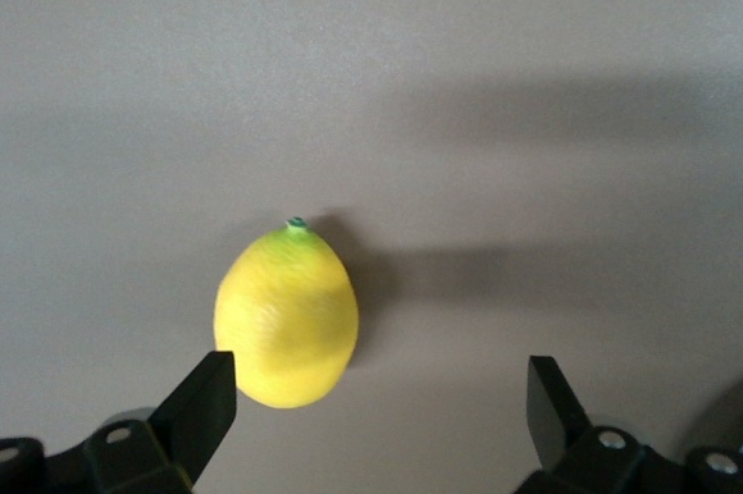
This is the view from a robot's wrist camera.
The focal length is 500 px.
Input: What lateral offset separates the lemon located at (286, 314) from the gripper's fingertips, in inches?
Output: 1.6 in to the left
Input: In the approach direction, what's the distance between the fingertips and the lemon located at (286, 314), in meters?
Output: 0.036 m
